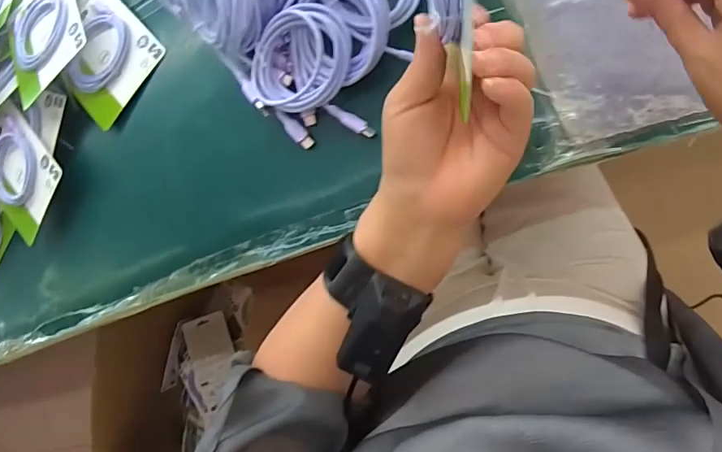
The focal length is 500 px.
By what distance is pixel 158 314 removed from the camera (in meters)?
0.976

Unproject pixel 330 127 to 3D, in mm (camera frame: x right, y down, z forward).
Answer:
(-25, -76, 385)

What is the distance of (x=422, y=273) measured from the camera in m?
0.305

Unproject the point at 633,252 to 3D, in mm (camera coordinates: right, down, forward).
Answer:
(273, 25, 451)

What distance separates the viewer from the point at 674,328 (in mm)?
421

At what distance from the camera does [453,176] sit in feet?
0.899

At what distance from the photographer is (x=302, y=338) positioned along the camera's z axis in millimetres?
334

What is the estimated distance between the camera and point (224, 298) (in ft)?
3.518

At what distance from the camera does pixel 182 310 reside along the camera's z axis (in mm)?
1028

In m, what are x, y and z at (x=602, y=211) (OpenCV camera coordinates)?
(0.243, -0.018, 0.465)

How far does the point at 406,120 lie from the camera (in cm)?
27.7

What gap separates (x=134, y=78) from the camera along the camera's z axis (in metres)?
0.440
